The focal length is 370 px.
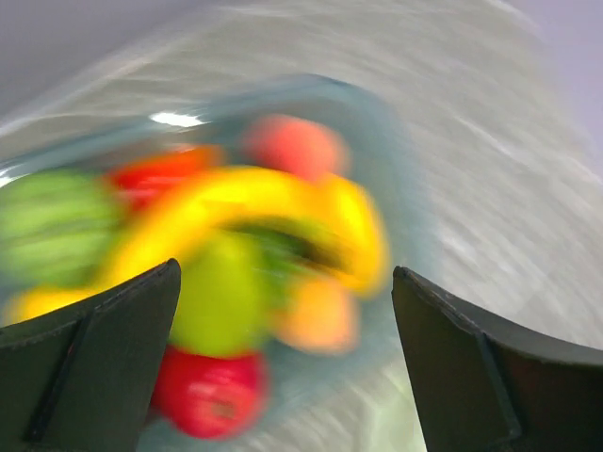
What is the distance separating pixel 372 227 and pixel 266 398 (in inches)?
8.05

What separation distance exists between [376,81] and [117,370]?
0.40 metres

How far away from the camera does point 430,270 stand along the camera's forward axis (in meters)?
0.44

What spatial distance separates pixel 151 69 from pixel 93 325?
31.5cm

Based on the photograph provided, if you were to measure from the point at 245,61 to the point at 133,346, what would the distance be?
0.33m

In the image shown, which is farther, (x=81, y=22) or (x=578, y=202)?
(x=578, y=202)

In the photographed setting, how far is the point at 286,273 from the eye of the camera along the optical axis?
0.28 metres

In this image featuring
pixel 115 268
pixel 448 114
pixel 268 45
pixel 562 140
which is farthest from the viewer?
pixel 562 140

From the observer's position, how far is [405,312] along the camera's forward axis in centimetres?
13.1

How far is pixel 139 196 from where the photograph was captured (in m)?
0.27

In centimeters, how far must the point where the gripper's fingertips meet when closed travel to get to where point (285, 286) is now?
13.7

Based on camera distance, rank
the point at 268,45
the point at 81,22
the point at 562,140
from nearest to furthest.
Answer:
the point at 81,22, the point at 268,45, the point at 562,140

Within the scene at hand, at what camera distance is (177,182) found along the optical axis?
27.7 centimetres

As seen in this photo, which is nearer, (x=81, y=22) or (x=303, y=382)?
(x=81, y=22)

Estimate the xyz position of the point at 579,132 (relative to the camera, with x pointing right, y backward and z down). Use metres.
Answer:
(0.412, -0.537, -0.142)

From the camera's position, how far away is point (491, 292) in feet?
1.57

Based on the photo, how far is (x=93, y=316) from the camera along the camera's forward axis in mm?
89

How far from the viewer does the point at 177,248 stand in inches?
8.69

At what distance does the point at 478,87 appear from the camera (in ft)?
1.54

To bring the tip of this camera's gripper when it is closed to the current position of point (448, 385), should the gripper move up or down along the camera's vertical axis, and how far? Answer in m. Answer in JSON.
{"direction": "down", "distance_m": 0.022}

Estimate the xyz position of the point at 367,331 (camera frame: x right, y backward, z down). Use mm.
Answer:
(76, -415, 117)

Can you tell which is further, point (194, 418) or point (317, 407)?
point (317, 407)

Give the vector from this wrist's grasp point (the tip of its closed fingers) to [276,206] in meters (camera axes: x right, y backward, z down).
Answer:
(-0.010, -0.097, -0.032)

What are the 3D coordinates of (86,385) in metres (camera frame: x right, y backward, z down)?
(-0.050, -0.086, 0.037)

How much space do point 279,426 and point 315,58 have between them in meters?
0.39

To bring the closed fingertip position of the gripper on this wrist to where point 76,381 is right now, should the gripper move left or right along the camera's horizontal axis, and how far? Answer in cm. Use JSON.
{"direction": "left", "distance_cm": 4.4}

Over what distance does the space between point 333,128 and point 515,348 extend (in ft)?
1.17
